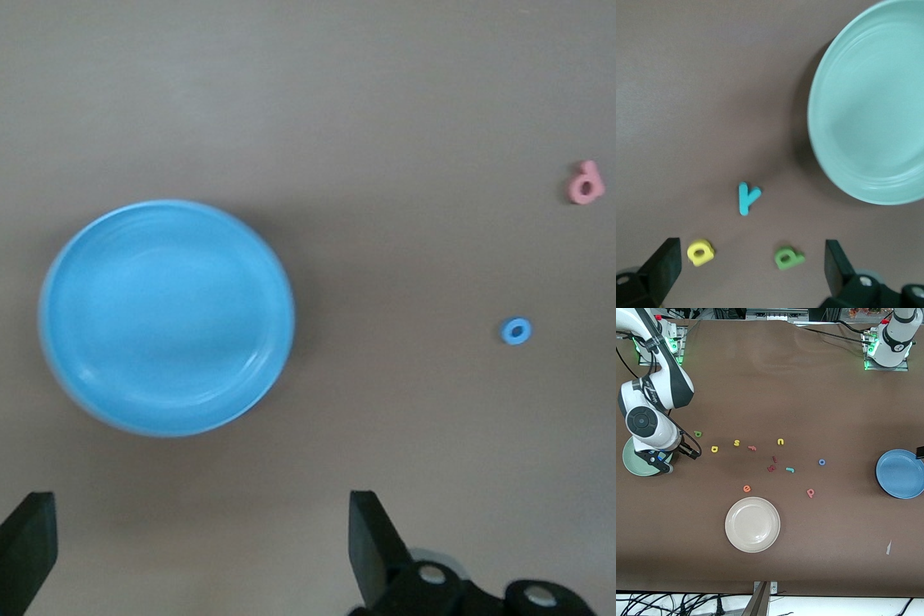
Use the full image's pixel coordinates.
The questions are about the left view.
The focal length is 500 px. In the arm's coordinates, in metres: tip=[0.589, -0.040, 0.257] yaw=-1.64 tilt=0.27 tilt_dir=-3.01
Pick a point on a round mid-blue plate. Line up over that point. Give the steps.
Round mid-blue plate: at (167, 317)
Going straight down, the gripper lands at: (203, 282)
Error right in the image ≈ -0.032 m
Error up in the image ≈ -0.028 m
Image right, in the arm's axes = (cos(yaw), sin(yaw)) = (cos(-1.64), sin(-1.64)) = (-0.069, -0.998)
Image up, in the arm's axes = (-sin(yaw), cos(yaw)) = (0.998, -0.069)
Move = error right * image right + error up * image up = -0.032 * (-0.069, -0.998) + (-0.028) * (0.998, -0.069) = (-0.026, 0.034) m
New position = tip + move = (0.589, -0.040) + (-0.026, 0.034) = (0.563, -0.006) m
Distance to move = sqrt((-0.026)^2 + 0.034^2) = 0.043 m
Lined up to begin with (within 0.02 m)? 0.043 >= 0.02, so no
